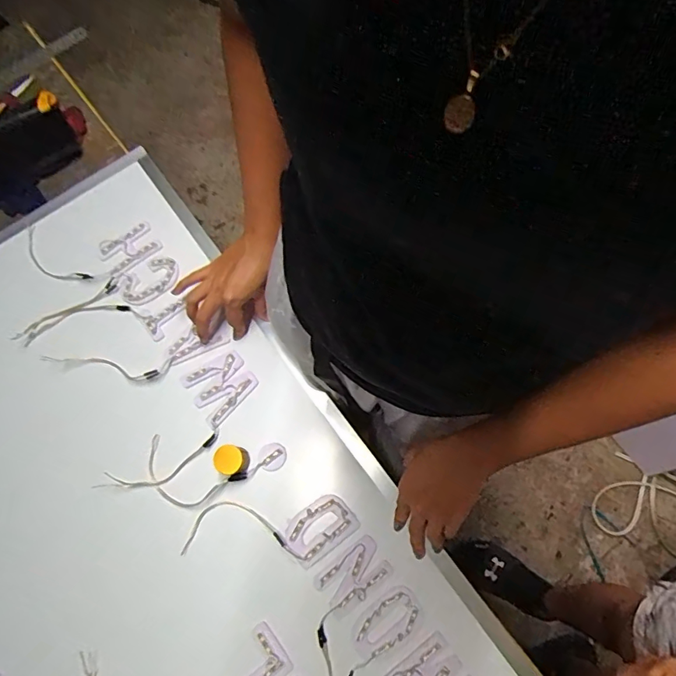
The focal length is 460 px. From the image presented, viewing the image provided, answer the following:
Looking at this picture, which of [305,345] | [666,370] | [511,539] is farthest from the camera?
[511,539]

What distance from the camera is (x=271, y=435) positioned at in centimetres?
58.0

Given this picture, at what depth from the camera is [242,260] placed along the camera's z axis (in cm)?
54.6

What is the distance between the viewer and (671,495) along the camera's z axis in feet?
4.261

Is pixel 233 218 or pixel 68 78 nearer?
pixel 68 78

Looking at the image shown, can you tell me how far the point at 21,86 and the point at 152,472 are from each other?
0.671 m

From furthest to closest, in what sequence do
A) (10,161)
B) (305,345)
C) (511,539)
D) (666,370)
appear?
(511,539), (10,161), (305,345), (666,370)

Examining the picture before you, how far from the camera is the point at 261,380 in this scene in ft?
1.966

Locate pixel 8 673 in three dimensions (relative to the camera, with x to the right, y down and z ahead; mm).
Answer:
(-375, 381, 528)

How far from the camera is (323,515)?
549 millimetres

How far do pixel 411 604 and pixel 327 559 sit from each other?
4.14 inches

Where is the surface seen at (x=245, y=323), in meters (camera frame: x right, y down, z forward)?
(-0.119, -0.019, 0.595)

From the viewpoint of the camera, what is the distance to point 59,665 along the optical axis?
0.531m

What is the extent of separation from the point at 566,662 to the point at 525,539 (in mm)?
275

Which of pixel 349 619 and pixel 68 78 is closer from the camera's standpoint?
pixel 349 619

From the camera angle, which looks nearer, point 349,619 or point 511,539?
point 349,619

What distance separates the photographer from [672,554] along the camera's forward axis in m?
1.232

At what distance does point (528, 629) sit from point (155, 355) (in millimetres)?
1155

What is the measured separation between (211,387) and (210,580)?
8.96 inches

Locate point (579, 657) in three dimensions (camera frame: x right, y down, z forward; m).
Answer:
(0.577, 0.762, 1.109)

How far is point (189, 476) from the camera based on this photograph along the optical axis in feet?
1.899

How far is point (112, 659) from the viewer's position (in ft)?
1.736

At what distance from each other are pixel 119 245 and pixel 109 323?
133 millimetres
